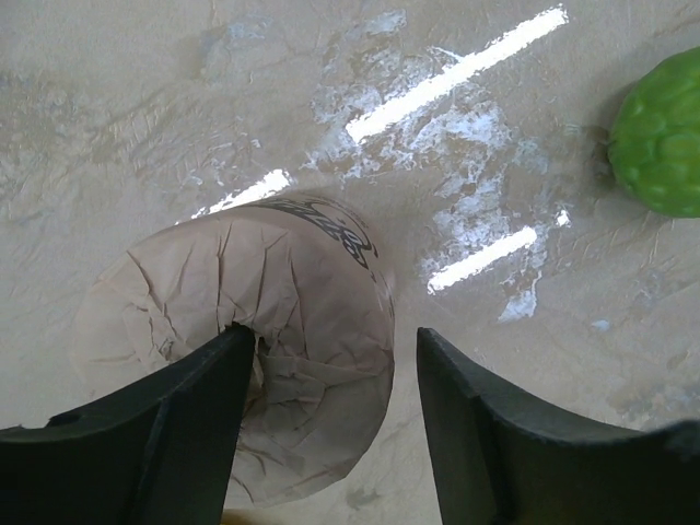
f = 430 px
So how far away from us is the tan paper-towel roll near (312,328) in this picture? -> about 13.2 cm
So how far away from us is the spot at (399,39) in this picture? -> about 21.9 cm
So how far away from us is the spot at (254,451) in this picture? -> about 14.3 cm
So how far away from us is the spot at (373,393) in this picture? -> about 13.5 cm
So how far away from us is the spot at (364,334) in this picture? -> about 13.2 cm
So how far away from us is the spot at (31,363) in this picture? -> about 27.1 cm
